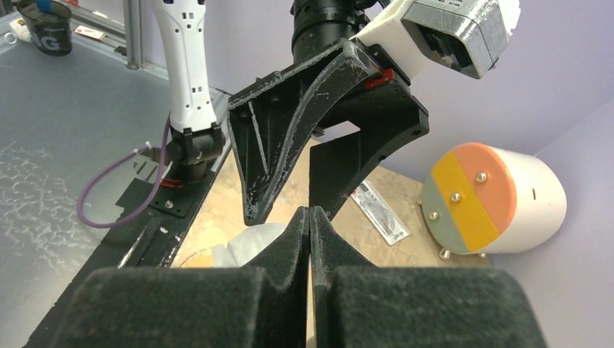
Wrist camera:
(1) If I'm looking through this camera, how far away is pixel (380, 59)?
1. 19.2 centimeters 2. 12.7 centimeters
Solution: 1. 19.2 centimeters
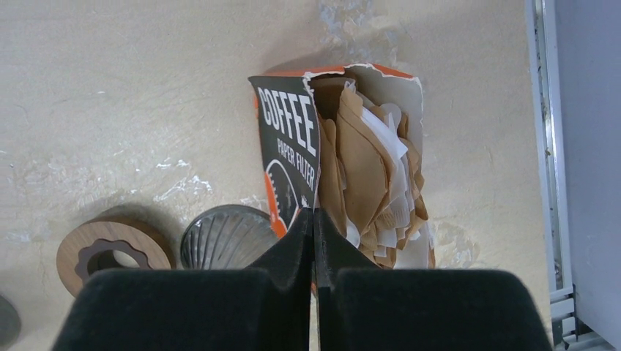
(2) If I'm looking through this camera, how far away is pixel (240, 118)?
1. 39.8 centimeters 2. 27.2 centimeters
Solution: 2. 27.2 centimeters
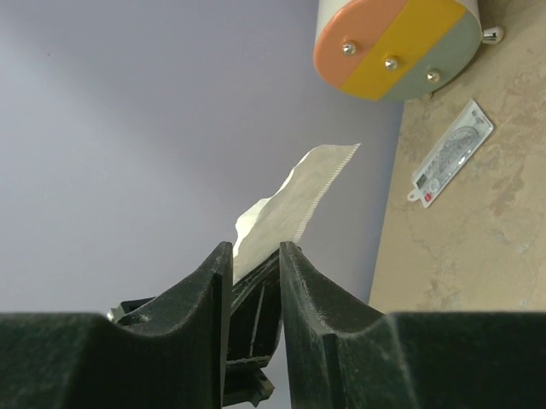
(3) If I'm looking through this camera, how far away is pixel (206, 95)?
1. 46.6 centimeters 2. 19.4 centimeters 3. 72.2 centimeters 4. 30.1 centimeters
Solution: 3. 72.2 centimeters
